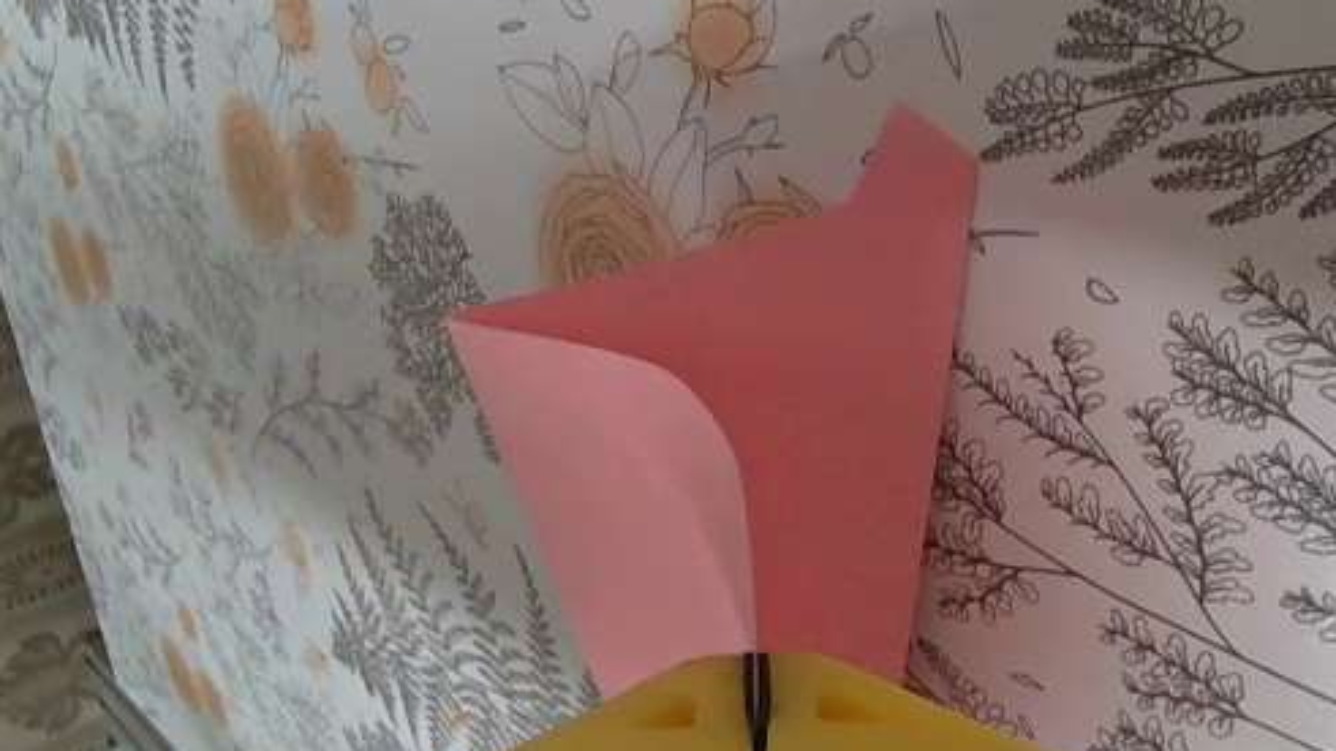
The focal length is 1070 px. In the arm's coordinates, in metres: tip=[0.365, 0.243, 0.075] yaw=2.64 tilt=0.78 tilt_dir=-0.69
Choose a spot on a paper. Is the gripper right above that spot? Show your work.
Paper: pixel (714, 414)
Going straight down, the gripper lands at: (1087, 468)
Gap right in the image: about -0.025 m
Gap up in the image: about 0.014 m
Image right, in the arm's axes = (cos(yaw), sin(yaw)) = (cos(2.64), sin(2.64)) = (-0.877, 0.481)
Image up, in the arm's axes = (-sin(yaw), cos(yaw)) = (-0.481, -0.877)
Move = gap right * image right + gap up * image up = -0.025 * (-0.877, 0.481) + 0.014 * (-0.481, -0.877) = (0.015, -0.024) m
Goal = tip + move = (0.365, 0.243) + (0.015, -0.024) = (0.380, 0.219) m
Distance to move = sqrt(0.015^2 + (-0.024)^2) = 0.028 m
Lined up (within 0.02 m)? 0.028 >= 0.02, so no
